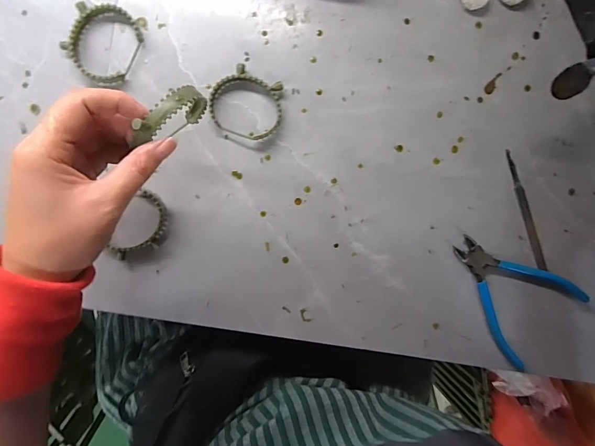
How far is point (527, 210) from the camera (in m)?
0.385
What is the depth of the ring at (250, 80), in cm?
35.1
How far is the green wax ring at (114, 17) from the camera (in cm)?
33.6
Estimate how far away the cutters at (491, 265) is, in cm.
38.3
